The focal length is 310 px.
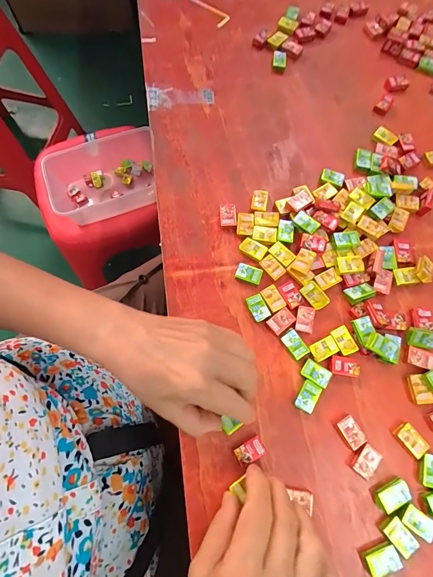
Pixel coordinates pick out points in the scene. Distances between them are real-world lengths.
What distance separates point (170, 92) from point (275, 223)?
0.718 feet

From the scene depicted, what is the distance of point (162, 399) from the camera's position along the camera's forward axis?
0.236 meters

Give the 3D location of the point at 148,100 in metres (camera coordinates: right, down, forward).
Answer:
(-0.082, -0.228, 0.383)

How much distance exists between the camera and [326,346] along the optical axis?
297mm

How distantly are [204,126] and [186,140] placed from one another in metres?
0.032

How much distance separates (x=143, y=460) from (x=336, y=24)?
59.8cm

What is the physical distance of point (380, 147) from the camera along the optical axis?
0.365 m

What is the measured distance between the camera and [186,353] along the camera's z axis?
22.6 cm

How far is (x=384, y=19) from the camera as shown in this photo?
1.394 feet

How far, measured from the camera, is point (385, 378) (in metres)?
0.297

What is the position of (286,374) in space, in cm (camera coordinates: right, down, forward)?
(6.6, 8.0, 29.3)

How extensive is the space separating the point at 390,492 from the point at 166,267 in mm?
280

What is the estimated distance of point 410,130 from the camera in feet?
1.267

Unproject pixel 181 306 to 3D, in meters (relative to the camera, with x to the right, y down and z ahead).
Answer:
(-0.035, 0.018, 0.314)

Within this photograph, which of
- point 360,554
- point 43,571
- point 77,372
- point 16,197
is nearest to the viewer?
point 43,571

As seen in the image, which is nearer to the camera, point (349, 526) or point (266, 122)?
point (349, 526)

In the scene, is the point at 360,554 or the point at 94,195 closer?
the point at 360,554

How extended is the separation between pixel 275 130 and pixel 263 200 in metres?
0.107

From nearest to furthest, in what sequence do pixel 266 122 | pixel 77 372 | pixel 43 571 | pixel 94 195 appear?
pixel 43 571
pixel 77 372
pixel 266 122
pixel 94 195

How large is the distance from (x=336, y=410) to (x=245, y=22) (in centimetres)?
50.8

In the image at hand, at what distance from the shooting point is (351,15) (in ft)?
1.417

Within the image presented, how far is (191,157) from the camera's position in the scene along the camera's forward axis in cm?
36.5
